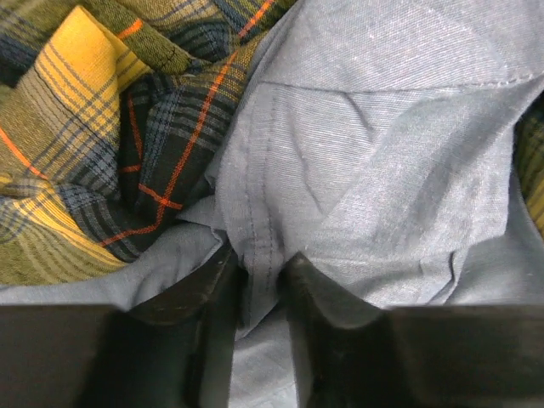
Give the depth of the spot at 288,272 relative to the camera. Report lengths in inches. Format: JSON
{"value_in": 4.4}
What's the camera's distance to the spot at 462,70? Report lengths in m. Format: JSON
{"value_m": 0.106}
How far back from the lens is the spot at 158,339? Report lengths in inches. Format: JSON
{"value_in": 1.8}
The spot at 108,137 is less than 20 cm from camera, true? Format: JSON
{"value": true}
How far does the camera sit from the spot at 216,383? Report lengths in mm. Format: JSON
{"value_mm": 97}
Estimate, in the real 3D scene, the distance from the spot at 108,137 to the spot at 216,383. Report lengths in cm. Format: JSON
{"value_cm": 8.0}
